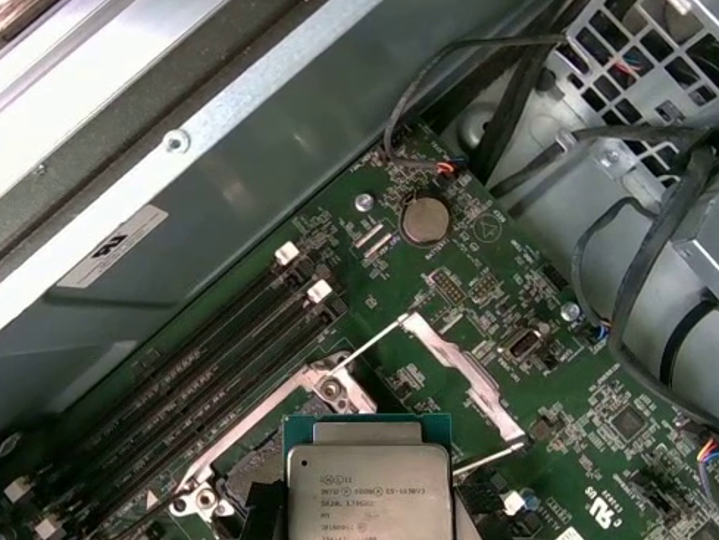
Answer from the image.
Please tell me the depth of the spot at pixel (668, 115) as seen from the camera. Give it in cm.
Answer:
22.9 cm
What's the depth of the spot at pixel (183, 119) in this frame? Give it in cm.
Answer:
10.7 cm
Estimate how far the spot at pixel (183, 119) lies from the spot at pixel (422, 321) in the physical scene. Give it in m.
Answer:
0.165 m
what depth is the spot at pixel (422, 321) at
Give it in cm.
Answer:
25.3 cm
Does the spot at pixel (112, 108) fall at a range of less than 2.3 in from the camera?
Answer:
No
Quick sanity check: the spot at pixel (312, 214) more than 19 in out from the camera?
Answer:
No
